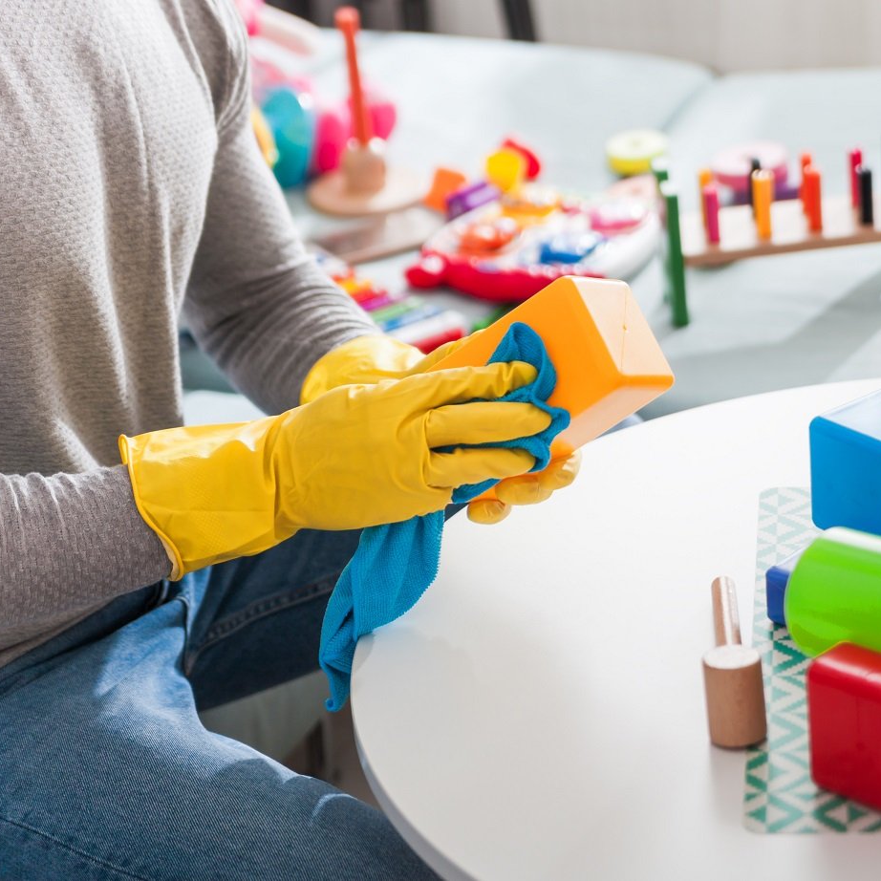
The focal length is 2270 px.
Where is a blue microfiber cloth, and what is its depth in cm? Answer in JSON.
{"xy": [419, 539], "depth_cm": 144.7}
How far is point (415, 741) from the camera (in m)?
1.33
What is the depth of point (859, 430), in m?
1.40
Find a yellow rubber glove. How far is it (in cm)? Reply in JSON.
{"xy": [329, 461], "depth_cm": 141.9}
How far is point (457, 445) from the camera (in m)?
1.40
